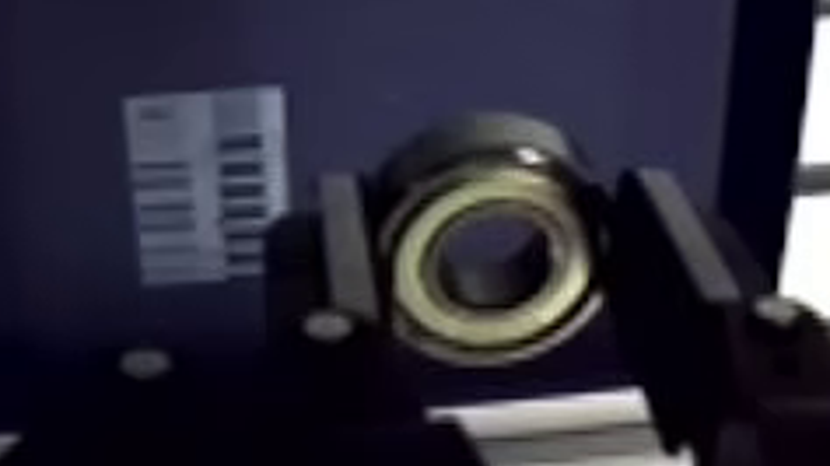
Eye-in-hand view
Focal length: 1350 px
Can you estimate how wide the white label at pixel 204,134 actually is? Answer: 3.6 cm
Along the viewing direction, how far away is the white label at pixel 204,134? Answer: 30.7 cm
